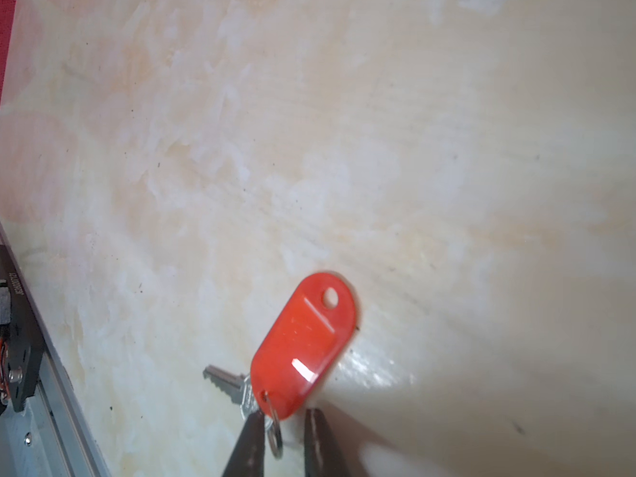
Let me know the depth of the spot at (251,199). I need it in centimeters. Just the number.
12
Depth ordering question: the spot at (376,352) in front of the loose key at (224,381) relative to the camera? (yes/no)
yes
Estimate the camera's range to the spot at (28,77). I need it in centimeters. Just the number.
33
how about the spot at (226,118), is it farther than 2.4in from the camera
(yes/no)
yes
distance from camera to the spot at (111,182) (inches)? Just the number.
7
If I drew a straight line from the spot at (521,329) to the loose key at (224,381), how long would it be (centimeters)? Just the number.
10
